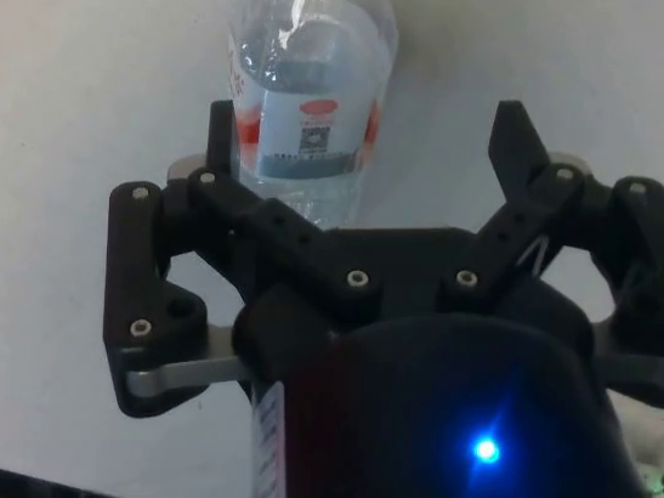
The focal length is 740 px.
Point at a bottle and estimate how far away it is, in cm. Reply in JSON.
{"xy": [315, 37], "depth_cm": 25.8}
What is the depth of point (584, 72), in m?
0.34
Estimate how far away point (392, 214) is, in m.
0.42
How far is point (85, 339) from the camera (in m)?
0.52
